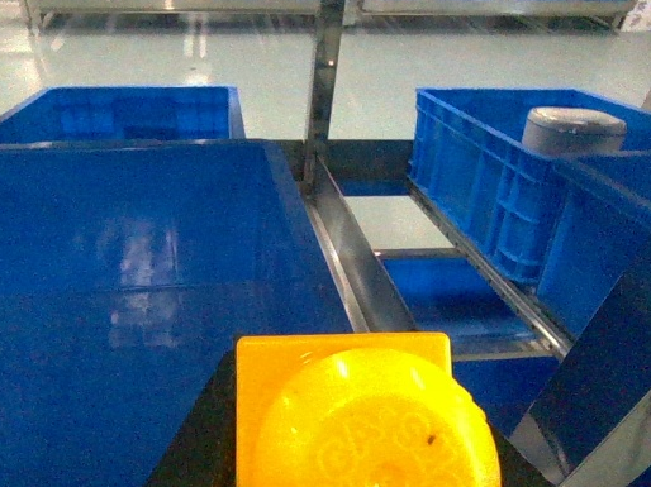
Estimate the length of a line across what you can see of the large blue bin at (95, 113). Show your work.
True size: about 33.1 cm
Edges: (0, 116), (240, 110)
Apparent size = sqrt((240 - 0)^2 + (116 - 110)^2) = 240 px
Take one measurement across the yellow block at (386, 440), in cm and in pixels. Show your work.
True size: about 3.2 cm
Edges: (237, 440), (492, 440)
Apparent size = 492 - 237 = 255 px
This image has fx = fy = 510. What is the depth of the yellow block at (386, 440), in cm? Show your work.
Depth = focal length * true size / apparent size = 510 * 3.2 / 255 = 6.4 cm
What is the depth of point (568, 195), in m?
0.54
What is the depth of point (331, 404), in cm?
6.3
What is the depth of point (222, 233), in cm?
55.3
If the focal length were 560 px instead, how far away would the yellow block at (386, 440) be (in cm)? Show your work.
Depth = focal length * true size / apparent size = 560 * 3.2 / 255 = 7.0 cm
